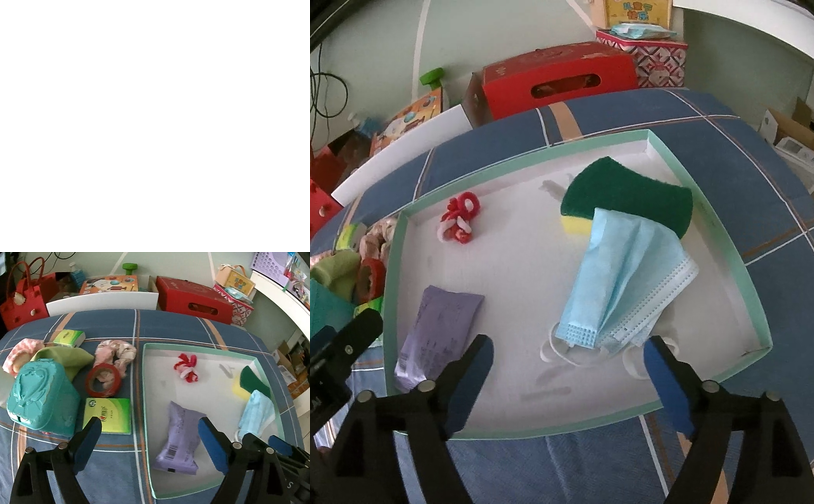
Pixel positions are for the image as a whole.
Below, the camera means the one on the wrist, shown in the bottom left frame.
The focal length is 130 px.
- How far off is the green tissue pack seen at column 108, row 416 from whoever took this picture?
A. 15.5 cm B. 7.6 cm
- A
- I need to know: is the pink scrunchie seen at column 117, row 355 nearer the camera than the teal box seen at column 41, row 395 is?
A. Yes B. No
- B
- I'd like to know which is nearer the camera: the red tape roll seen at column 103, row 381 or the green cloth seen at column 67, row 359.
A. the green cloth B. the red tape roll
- A
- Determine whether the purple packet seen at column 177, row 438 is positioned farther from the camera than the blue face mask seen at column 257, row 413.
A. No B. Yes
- A
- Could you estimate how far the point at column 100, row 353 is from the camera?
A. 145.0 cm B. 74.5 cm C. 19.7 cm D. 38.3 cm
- C
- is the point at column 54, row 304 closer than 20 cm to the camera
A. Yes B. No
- B
